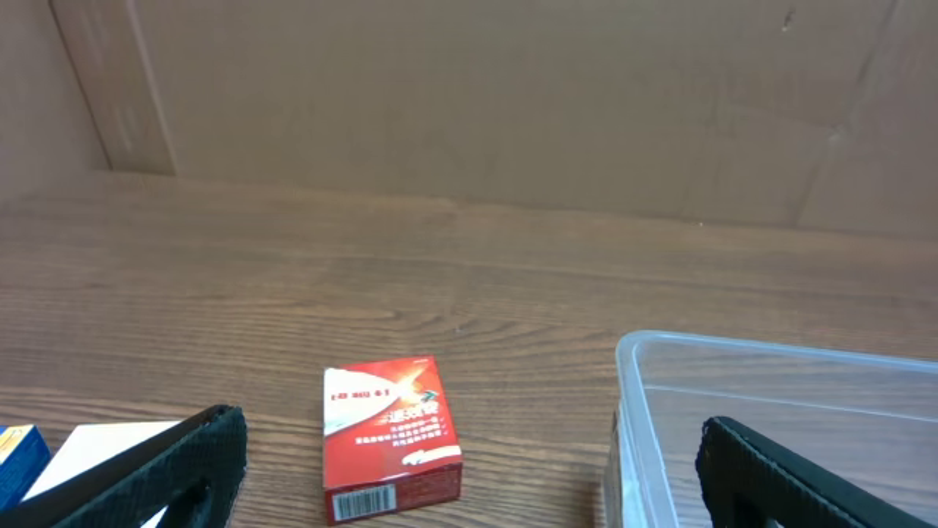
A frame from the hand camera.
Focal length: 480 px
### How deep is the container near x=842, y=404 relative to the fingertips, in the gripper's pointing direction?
~4.6 inches

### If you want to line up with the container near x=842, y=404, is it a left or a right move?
Right

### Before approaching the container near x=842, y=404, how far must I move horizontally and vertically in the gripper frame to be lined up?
7.6 inches to the right; 3.9 inches down

